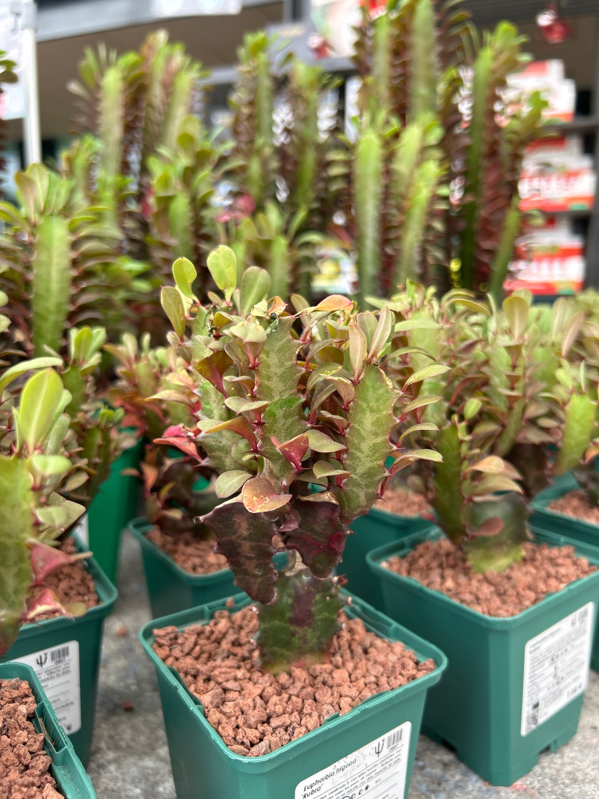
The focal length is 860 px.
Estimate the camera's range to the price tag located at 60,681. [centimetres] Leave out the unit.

41.6

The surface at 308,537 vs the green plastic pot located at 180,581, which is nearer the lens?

surface at 308,537

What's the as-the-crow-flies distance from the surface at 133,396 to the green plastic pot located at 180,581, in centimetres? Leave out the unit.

10.8

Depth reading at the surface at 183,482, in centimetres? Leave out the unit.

51.6

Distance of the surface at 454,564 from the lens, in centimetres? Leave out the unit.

47.3

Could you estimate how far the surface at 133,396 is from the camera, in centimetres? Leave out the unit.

49.2

